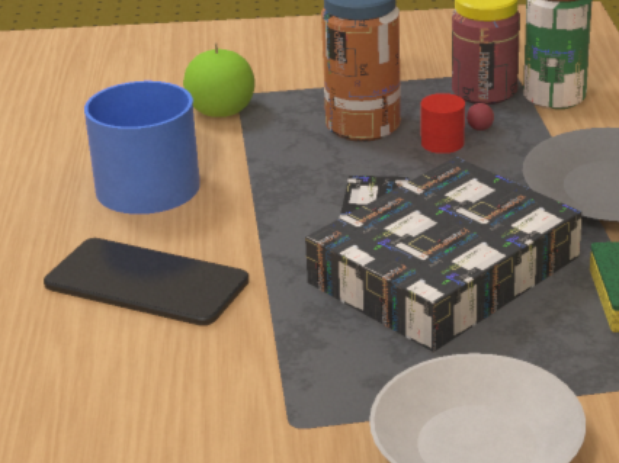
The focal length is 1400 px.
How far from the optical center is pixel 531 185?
1.185m

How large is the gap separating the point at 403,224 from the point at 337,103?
22.9 centimetres

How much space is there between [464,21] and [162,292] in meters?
0.424

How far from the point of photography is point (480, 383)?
96.9 cm

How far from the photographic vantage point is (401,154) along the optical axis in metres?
1.279

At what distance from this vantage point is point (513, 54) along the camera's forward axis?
52.58 inches

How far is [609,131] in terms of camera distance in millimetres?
1264

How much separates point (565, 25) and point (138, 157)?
1.366 ft

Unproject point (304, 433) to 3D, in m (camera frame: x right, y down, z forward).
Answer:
(-0.003, 0.136, 0.954)

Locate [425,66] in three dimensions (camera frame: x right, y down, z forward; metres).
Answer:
(0.119, -0.171, 1.440)

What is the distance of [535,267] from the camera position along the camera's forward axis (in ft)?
3.538

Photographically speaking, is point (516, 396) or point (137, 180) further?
point (137, 180)

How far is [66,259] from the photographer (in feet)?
3.737

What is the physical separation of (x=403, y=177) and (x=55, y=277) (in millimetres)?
318

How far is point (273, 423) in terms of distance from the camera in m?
0.965

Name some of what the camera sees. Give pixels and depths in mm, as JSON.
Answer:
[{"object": "plate", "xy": [477, 423], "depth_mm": 946}, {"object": "jar", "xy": [557, 38], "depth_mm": 1297}]
